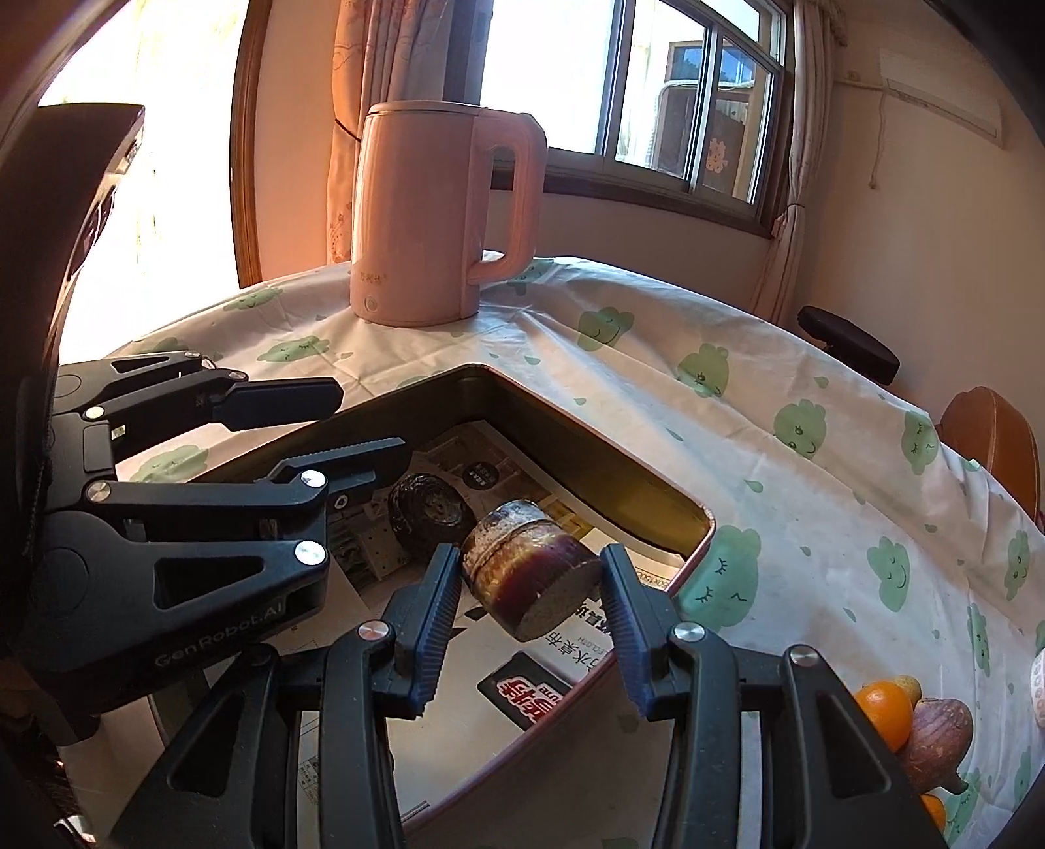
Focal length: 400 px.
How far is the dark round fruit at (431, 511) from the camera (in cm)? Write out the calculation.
Actual size ≈ 3.3 cm
Opposite edges: (392, 530), (462, 497)
Apparent size = √((462 − 392)² + (530 − 497)²) = 77 px
Depth = focal length × actual size ÷ apparent size = 400 × 3.3 ÷ 77 = 17.1 cm
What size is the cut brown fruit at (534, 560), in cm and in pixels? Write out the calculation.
Actual size ≈ 3.1 cm
Opposite edges: (483, 608), (566, 532)
Apparent size = √((566 − 483)² + (608 − 532)²) = 113 px
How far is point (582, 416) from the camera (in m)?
0.267
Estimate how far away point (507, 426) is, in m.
0.221
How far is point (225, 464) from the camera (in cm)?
13.3
